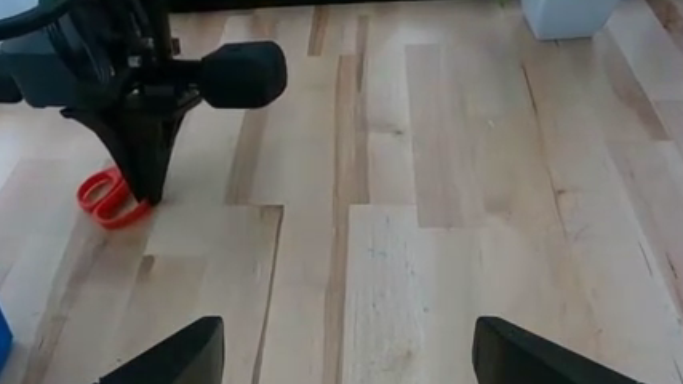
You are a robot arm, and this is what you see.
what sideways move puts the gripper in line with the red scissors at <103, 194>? 6.2 inches to the left
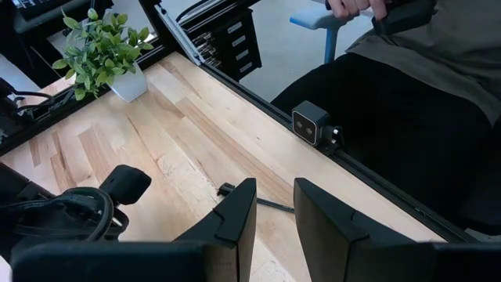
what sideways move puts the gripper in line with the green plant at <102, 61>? 10.5 inches to the left
